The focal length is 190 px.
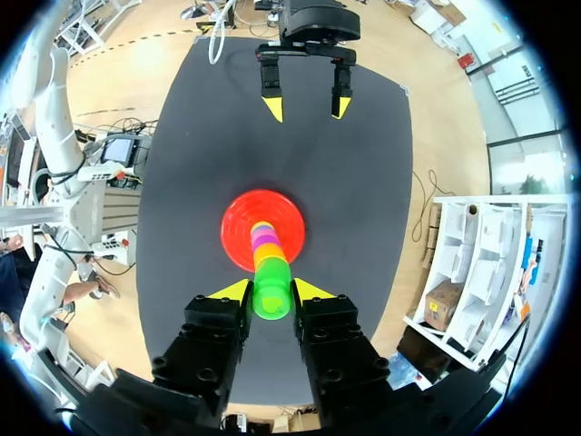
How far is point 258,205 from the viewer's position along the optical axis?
0.374m

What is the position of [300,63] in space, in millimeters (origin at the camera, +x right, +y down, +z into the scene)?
(56, -390, 387)

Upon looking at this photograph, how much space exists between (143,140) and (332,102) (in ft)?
3.101

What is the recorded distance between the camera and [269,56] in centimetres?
17.3

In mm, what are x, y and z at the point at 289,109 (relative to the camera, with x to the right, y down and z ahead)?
(22, -235, 393)

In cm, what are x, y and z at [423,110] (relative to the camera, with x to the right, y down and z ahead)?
(140.5, -99.7, 127.5)

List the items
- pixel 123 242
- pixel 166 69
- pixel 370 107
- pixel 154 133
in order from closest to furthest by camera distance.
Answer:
pixel 154 133, pixel 370 107, pixel 123 242, pixel 166 69

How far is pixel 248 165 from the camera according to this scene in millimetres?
390

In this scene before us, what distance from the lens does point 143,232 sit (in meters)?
0.366

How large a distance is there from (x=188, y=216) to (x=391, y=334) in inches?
79.00

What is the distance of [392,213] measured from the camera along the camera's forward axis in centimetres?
44.0

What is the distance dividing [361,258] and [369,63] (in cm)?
174.0

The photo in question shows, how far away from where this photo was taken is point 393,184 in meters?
0.436

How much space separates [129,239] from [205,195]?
713 mm

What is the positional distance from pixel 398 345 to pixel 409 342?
7.77 inches

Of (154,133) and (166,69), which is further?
(166,69)

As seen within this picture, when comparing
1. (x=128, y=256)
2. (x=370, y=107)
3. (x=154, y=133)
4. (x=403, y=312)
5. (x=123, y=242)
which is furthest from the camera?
(x=403, y=312)

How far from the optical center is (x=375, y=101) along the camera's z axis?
1.371ft

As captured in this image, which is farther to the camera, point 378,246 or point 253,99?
point 378,246

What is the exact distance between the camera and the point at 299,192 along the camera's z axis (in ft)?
1.335

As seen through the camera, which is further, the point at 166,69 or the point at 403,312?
the point at 403,312

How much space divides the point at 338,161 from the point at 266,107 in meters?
0.204

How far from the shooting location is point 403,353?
125.3 centimetres
